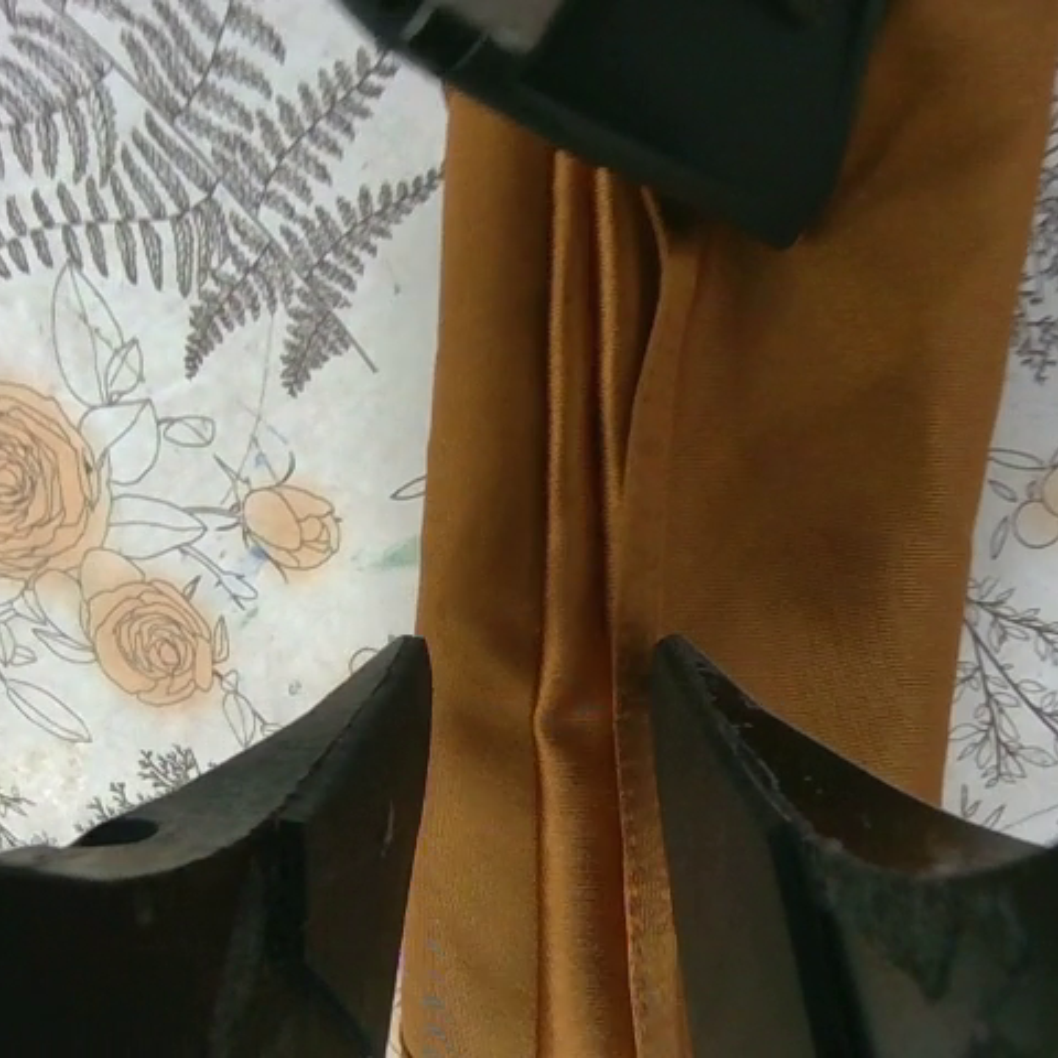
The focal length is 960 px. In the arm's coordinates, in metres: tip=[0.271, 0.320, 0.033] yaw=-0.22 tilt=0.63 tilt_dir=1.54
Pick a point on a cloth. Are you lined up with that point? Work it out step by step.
Cloth: pixel (710, 402)
Spot straight below the gripper: (550, 622)
Error right in the image ≈ 0.027 m
Error up in the image ≈ 0.037 m
Image right, in the arm's axes = (cos(yaw), sin(yaw)) = (cos(-0.22), sin(-0.22)) = (0.976, -0.218)
Image up, in the arm's axes = (-sin(yaw), cos(yaw)) = (0.218, 0.976)
Move = error right * image right + error up * image up = 0.027 * (0.976, -0.218) + 0.037 * (0.218, 0.976) = (0.034, 0.030) m
New position = tip + move = (0.271, 0.320) + (0.034, 0.030) = (0.305, 0.350) m
Length of the move = sqrt(0.034^2 + 0.030^2) = 0.045 m
Lined up (within 0.02 m)? 0.045 >= 0.02, so no
